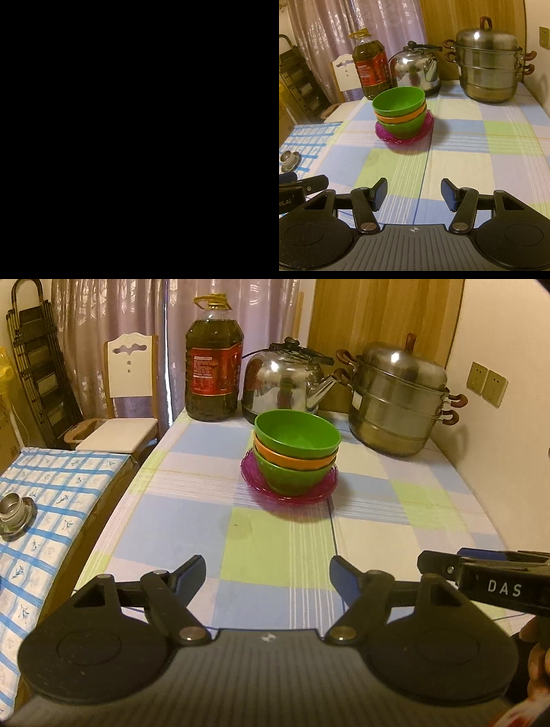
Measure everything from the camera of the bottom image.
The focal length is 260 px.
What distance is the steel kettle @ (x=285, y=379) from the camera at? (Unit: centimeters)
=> The camera is 61.0 cm from the steel kettle @ (x=285, y=379).
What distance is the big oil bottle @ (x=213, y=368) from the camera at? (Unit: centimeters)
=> The camera is 58.5 cm from the big oil bottle @ (x=213, y=368).
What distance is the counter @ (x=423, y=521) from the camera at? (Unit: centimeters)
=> The camera is 47.3 cm from the counter @ (x=423, y=521).
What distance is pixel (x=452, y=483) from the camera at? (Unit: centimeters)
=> The camera is 59.3 cm from pixel (x=452, y=483).
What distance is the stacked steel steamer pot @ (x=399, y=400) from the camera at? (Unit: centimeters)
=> The camera is 54.5 cm from the stacked steel steamer pot @ (x=399, y=400).
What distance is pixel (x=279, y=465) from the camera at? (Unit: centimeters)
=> The camera is 40.5 cm from pixel (x=279, y=465).
